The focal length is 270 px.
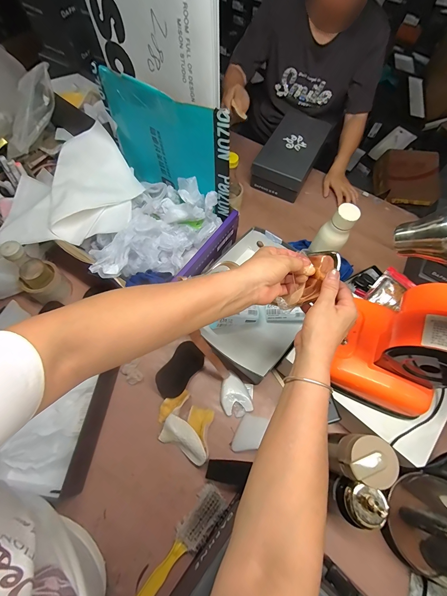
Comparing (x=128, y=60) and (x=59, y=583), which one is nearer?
(x=59, y=583)

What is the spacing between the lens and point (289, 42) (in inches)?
33.43

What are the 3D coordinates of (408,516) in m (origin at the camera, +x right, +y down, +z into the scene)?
(0.328, 0.387, 0.483)

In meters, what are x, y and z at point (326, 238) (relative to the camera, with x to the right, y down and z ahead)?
(0.232, -0.134, 0.614)

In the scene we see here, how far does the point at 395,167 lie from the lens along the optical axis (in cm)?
168.1

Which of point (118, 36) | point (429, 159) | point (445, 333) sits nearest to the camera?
point (445, 333)

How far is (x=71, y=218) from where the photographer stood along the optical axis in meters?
0.63

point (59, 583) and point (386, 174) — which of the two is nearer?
point (59, 583)

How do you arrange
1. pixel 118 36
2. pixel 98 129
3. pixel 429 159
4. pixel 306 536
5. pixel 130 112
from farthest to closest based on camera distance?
pixel 429 159
pixel 98 129
pixel 130 112
pixel 118 36
pixel 306 536

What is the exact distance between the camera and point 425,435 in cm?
49.5

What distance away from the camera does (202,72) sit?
446 millimetres

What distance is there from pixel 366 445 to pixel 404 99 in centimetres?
241.4

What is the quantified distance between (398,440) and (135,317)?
0.51 m

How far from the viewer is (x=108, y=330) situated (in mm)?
262

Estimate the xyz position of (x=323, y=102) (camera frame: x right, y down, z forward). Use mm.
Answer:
(349, -685, 958)

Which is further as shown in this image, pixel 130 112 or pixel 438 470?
pixel 130 112

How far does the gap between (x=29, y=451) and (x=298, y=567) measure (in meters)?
0.52

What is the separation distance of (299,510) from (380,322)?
1.221 ft

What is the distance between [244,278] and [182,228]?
389mm

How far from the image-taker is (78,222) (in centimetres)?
63.7

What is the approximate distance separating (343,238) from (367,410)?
1.177 feet

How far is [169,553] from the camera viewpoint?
19.31 inches

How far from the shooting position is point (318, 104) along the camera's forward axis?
96.5 centimetres
